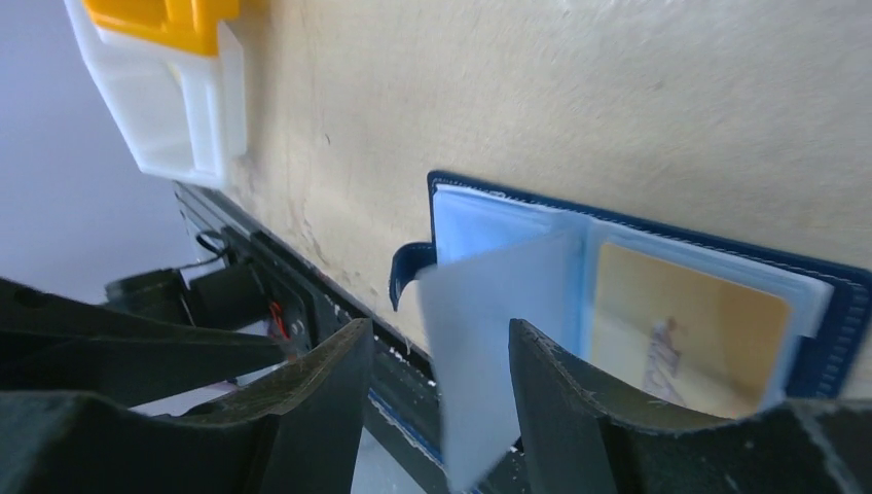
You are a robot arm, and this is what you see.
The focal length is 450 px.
Camera view: the gold card left or right of the gripper?
a) right
b) left

a

